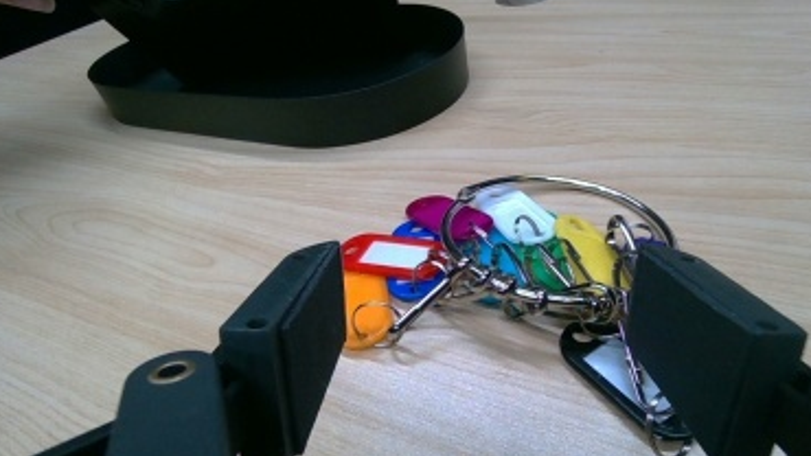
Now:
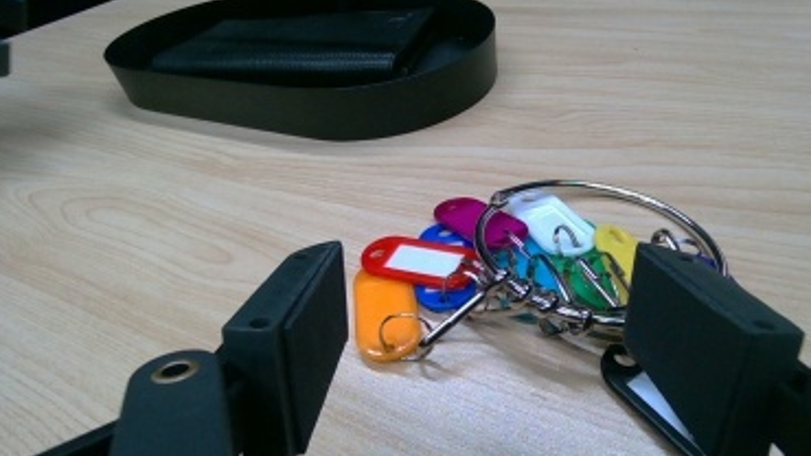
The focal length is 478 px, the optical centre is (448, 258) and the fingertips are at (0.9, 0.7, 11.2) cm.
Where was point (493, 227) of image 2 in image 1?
[460, 221]
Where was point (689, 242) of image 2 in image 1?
[642, 226]
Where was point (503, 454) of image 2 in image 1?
[468, 428]
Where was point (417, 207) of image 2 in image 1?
[390, 206]
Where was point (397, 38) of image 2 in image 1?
[370, 48]
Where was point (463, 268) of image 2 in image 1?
[431, 259]
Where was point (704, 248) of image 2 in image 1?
[658, 232]
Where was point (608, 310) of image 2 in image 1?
[563, 290]
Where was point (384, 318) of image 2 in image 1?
[356, 308]
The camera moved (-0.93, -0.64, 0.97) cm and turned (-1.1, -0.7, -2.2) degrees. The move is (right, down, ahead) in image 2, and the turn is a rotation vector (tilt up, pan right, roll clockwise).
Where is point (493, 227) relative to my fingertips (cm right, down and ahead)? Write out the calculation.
In image 1: (460, 221)
Lens distortion: small
Without the rotation = (460, 221) rotated by (1.1, 0.7, 2.2) degrees = (467, 212)
Disparity in x = 467 - 493 = -26 px
Pixels from centre = 467 - 448 = 19 px
Depth = (focal length * move right - pixels from centre * move ahead) / disparity = (478 * (-0.93) - 19 * 0.97) / (-26) = (-444.54 - 18.43) / (-26) = -462.97 / (-26) = 17.8 cm
Right of the camera = (x - centre x) * depth / focal length = (493 - 448) * 17.8 / 478 = 1.7 cm
Down from the camera = (y - centre y) * depth / focal length = (227 - 258) * 17.8 / 478 = -1.2 cm
Offset = (right, down, depth) - fingertips = (1.7, -1.2, 17.8) - (0.9, 0.7, 11.2) = (0.8, -1.9, 6.6) cm
Between the fingers? no
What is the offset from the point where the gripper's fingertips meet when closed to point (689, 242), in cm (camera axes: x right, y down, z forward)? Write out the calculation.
In image 1: (642, 226)
Lens distortion: small
Without the rotation = (642, 226) rotated by (1.1, 0.7, 2.2) degrees = (650, 224)
Disparity in x = 650 - 689 = -39 px
Pixels from centre = 650 - 448 = 202 px
Depth = (focal length * move right - pixels from centre * move ahead) / disparity = (478 * (-0.93) - 202 * 0.97) / (-39) = (-444.54 - 195.94) / (-39) = -640.48 / (-39) = 16.4 cm
Right of the camera = (x - centre x) * depth / focal length = (689 - 448) * 16.4 / 478 = 8.3 cm
Down from the camera = (y - centre y) * depth / focal length = (242 - 258) * 16.4 / 478 = -0.5 cm
Offset = (right, down, depth) - fingertips = (8.3, -0.5, 16.4) - (0.9, 0.7, 11.2) = (7.4, -1.2, 5.2) cm
Between the fingers? no
